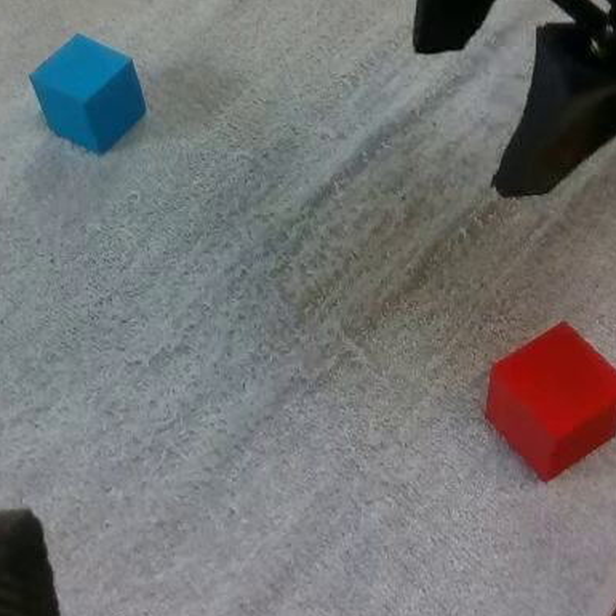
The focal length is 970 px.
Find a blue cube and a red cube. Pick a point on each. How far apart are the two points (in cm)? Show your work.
Blue cube: pixel (87, 92), depth: about 50.6 cm
Red cube: pixel (559, 400), depth: about 38.0 cm
Gap across the image: about 25.6 cm
Depth gap = 50.6 - 38.0 = 12.6 cm
Straight-line distance = sqrt(gap across the image^2 + depth gap^2) = sqrt(25.6^2 + 12.6^2) = 28.5 cm
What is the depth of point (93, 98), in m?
0.507
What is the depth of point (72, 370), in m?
0.453
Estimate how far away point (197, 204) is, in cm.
50.9
